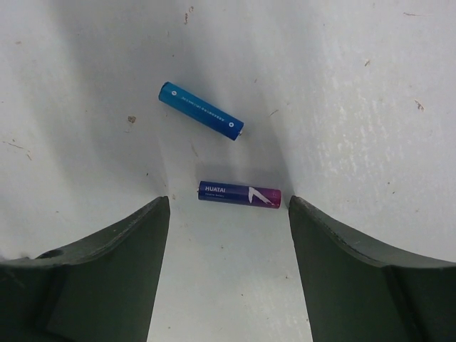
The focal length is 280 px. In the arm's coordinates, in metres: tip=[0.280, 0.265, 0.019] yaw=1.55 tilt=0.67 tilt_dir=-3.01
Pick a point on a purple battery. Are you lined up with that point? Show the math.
Purple battery: at (211, 192)
Spot straight below the gripper: (228, 204)
Gap right in the picture ≈ -0.010 m
Gap up in the picture ≈ 0.007 m
Picture right, in the arm's axes = (cos(yaw), sin(yaw)) = (cos(1.55), sin(1.55)) = (0.021, 1.000)
Picture up, in the arm's axes = (-sin(yaw), cos(yaw)) = (-1.000, 0.021)
Move = gap right × picture right + gap up × picture up = -0.010 × (0.021, 1.000) + 0.007 × (-1.000, 0.021) = (-0.007, -0.010) m
Goal = tip + move = (0.280, 0.265) + (-0.007, -0.010) = (0.273, 0.255) m
Length of the move = √((-0.007)² + (-0.010)²) = 0.012 m
Lined up (within 0.02 m)? 0.012 < 0.02, so yes
